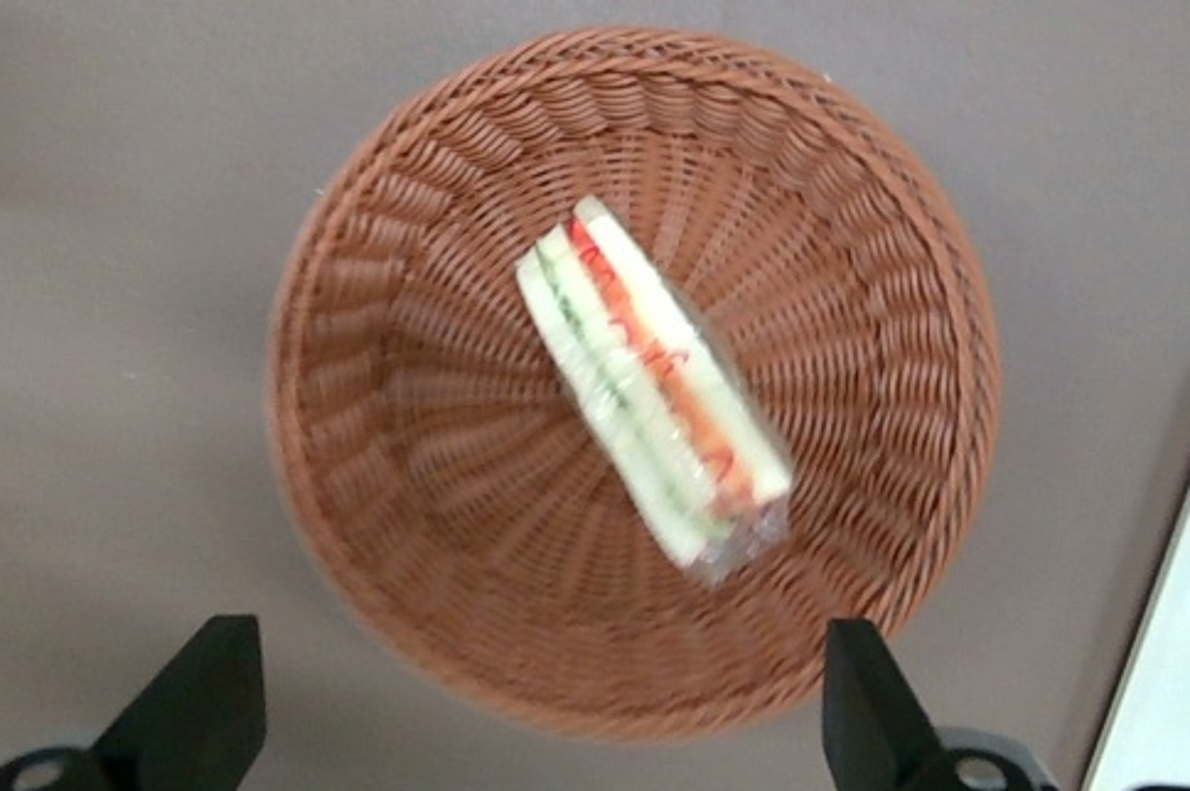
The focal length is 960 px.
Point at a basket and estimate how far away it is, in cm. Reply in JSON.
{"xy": [473, 507], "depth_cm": 43.3}
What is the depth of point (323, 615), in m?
0.46
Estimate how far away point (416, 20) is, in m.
0.41
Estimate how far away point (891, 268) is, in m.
0.40
